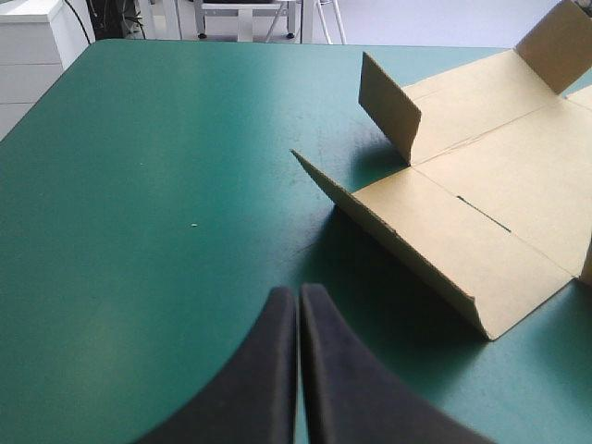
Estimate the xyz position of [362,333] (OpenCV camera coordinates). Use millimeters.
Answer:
(48, 93, 319)

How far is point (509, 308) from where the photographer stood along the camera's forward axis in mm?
338

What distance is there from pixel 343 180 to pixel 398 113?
83mm

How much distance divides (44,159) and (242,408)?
474 millimetres

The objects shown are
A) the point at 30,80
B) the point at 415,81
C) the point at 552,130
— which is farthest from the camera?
the point at 30,80

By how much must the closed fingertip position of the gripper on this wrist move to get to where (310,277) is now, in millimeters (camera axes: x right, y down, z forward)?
(12, 29, 237)

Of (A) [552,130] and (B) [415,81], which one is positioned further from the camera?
(B) [415,81]

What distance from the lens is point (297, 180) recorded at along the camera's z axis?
448 mm

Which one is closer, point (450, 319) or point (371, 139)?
point (450, 319)

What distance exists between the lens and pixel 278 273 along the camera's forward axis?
35.8cm

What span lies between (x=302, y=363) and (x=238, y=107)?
18.78 inches

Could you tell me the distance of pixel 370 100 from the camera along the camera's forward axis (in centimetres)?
49.3

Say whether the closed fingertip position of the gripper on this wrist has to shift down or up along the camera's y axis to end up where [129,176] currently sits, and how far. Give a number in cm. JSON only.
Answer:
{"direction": "up", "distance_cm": 5.4}

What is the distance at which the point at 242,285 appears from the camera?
1.144 ft

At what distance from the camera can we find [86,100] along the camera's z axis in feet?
1.853

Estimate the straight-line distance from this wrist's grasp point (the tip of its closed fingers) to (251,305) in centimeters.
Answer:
22.2

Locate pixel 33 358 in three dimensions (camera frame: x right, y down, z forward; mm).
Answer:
(-167, 103, 299)

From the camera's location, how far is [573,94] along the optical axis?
1.938 feet

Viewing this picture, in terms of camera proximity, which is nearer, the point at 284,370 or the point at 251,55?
the point at 284,370

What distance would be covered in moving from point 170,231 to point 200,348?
11.9cm

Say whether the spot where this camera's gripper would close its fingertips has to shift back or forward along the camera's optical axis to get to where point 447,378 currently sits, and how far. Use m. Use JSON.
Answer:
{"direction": "forward", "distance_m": 0.175}

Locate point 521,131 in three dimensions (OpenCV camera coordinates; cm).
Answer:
(25.9, -7.7, 52.3)

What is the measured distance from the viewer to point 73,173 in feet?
1.480

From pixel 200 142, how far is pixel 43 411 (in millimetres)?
295

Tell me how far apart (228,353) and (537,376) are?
201mm

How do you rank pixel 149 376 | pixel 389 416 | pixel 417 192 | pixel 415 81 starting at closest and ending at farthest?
pixel 389 416 < pixel 149 376 < pixel 417 192 < pixel 415 81

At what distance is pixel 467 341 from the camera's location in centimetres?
31.6
